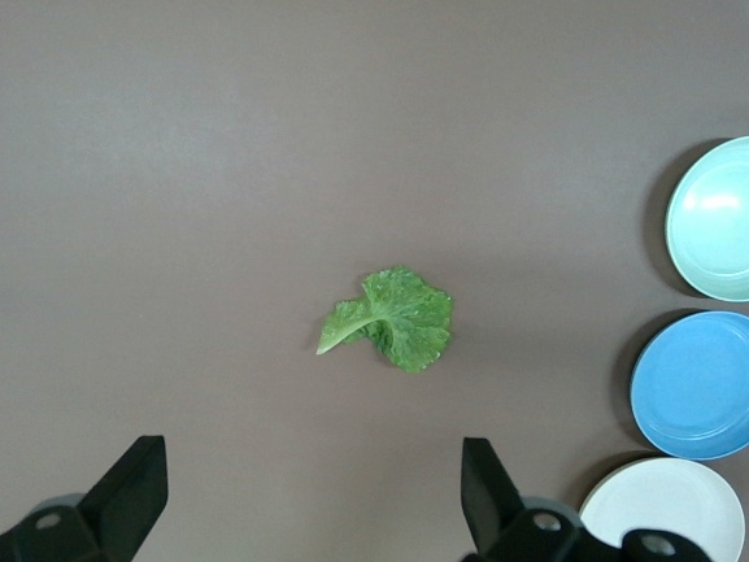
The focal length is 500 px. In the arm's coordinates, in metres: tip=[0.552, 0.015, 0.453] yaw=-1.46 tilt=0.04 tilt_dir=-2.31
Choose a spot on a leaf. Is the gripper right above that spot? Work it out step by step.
Leaf: at (403, 313)
Where the gripper would land: (327, 283)
Offset right in the picture ≈ 0.090 m
Offset up in the picture ≈ -0.034 m
Picture right, in the arm's axes = (cos(yaw), sin(yaw)) = (cos(-1.46), sin(-1.46)) = (0.111, -0.994)
Picture up, in the arm's axes = (-sin(yaw), cos(yaw)) = (0.994, 0.111)
Move = offset right · picture right + offset up · picture up = 0.090 · (0.111, -0.994) + (-0.034) · (0.994, 0.111) = (-0.024, -0.093) m
Goal = tip + move = (0.552, 0.015) + (-0.024, -0.093) = (0.528, -0.078) m
Distance to move = √((-0.024)² + (-0.093)²) = 0.096 m
Lined up (within 0.02 m)? 0.096 ≥ 0.02, so no
